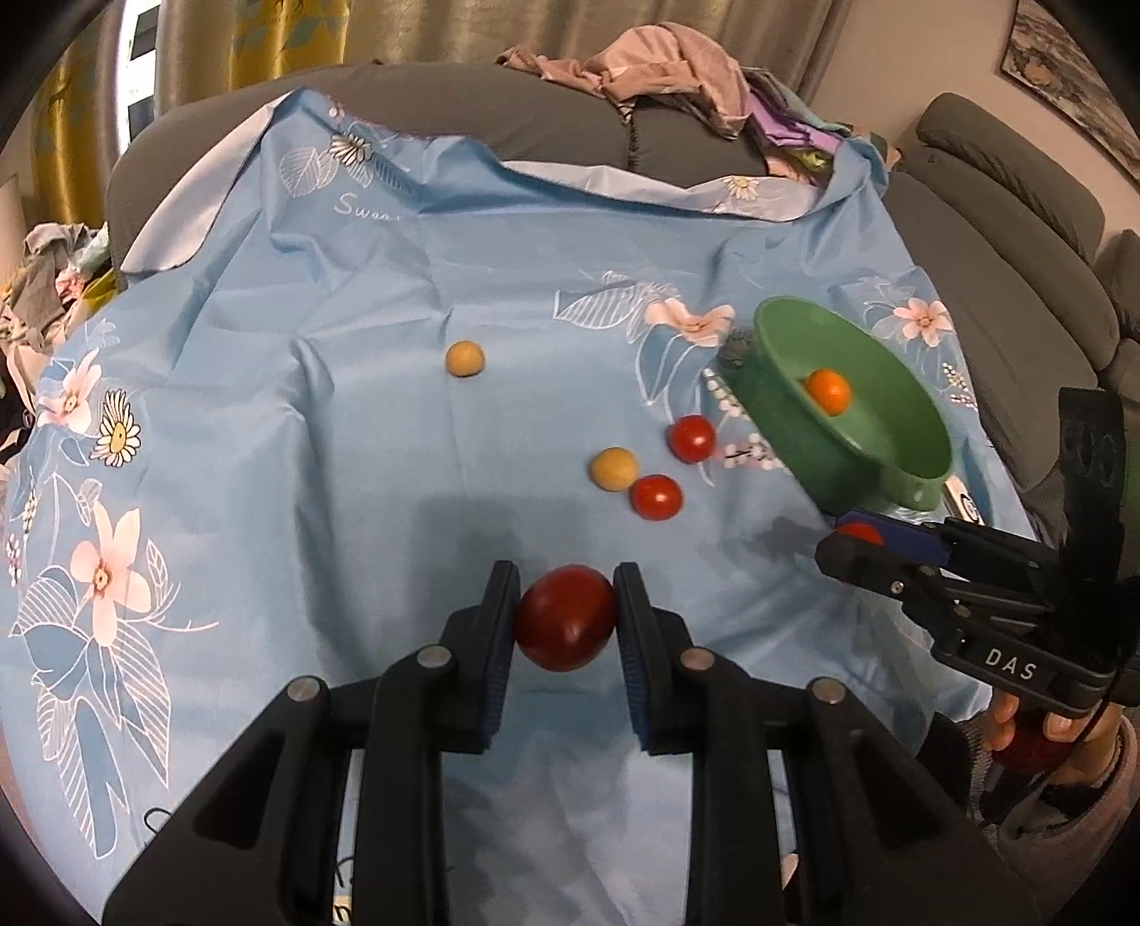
(1) To pick up the red tomato-like fruit at <655, 496>, how wide is it across (mm)?
Solution: Approximately 30 millimeters
(2) Need depth of the blue flowered cloth at <258, 486> from the camera. (Unit: mm)
Solution: Approximately 188 millimeters
